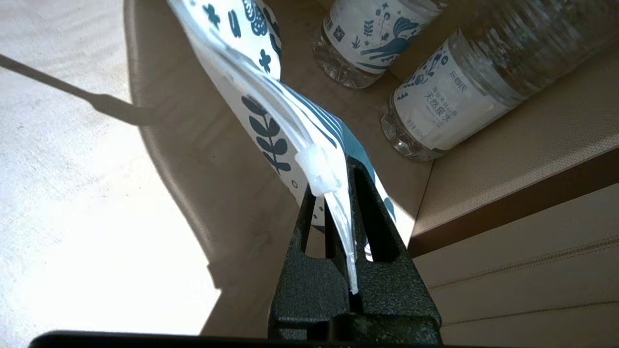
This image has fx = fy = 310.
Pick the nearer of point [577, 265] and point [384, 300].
point [384, 300]
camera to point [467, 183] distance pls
about 8.4 inches
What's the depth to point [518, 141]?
about 7.8 inches
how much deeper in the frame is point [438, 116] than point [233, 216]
about 2.6 inches
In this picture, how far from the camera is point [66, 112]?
about 5.7 inches
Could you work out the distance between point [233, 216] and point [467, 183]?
about 6.2 inches
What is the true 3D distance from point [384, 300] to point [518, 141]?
about 6.9 inches
